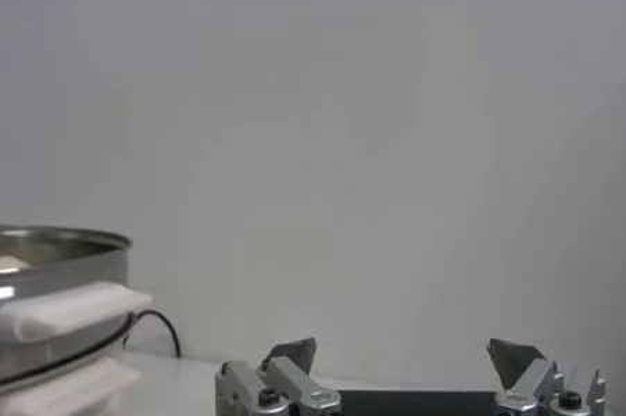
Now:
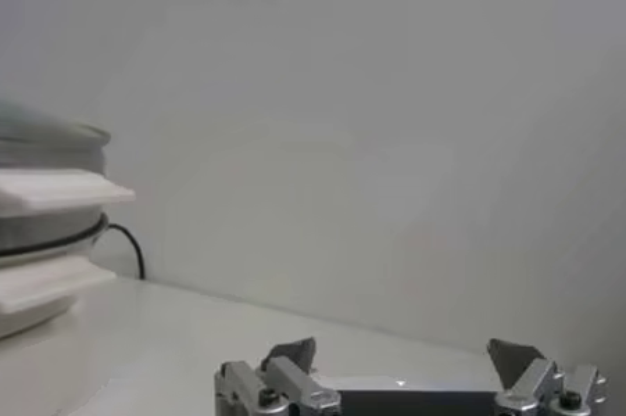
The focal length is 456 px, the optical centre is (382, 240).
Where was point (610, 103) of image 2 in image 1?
[601, 137]
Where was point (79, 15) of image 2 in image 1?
[104, 125]
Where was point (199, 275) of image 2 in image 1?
[229, 348]
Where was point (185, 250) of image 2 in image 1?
[214, 325]
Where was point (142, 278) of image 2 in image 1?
[178, 355]
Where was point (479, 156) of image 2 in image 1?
[481, 204]
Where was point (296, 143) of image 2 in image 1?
[306, 214]
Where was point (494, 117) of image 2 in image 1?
[490, 165]
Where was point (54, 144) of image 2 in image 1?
[79, 266]
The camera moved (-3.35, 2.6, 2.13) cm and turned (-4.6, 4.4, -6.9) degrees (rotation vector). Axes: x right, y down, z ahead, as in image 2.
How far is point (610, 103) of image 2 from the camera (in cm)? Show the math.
In image 1: (601, 137)
Lens distortion: small
Without the rotation = (601, 137) rotated by (4.6, -4.4, 6.9) degrees = (576, 127)
Shift in x = 576 - 610 = -34 px
Pixels from centre = 576 - 382 = 194 px
Depth = (focal length * move right - pixels from centre * move ahead) / shift = (456 * (-3.35) - 194 * 2.13) / (-34) = (-1527.6 - 413.22) / (-34) = -1940.82 / (-34) = 57.1 cm
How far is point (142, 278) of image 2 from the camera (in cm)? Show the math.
In image 1: (178, 355)
Lens distortion: small
Without the rotation = (178, 355) rotated by (4.6, -4.4, 6.9) degrees = (127, 293)
Shift in x = 127 - 142 = -15 px
Pixels from centre = 127 - 382 = -255 px
Depth = (focal length * move right - pixels from centre * move ahead) / shift = (456 * (-3.35) - (-255) * 2.13) / (-15) = (-1527.6 - (-543.15)) / (-15) = -984.45 / (-15) = 65.6 cm
